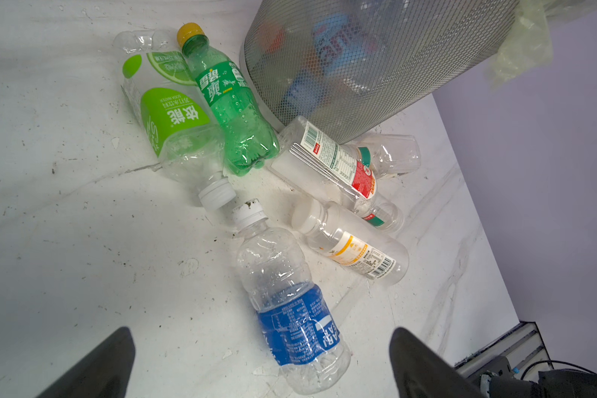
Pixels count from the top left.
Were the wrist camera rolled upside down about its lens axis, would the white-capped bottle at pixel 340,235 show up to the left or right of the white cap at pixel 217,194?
Left.
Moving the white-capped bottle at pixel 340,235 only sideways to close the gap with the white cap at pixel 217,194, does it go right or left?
Left.
